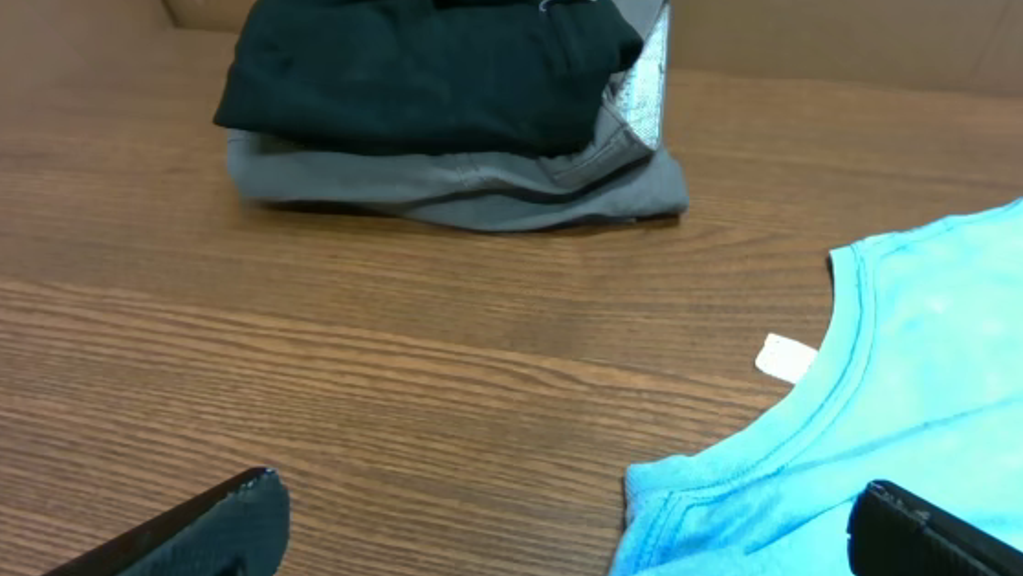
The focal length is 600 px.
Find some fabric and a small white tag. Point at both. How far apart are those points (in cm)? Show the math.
Fabric: at (407, 59), depth: about 32.4 cm
Small white tag: at (785, 356), depth: about 28.2 cm
Difference across the image: about 24.8 cm
Depth difference = 32.4 - 28.2 = 4.2 cm
Distance = sqrt(difference across the image^2 + depth difference^2) = sqrt(24.8^2 + 4.2^2) = 25.2 cm
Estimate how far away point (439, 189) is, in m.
0.331
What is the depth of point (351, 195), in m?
0.338
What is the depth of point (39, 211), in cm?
36.4
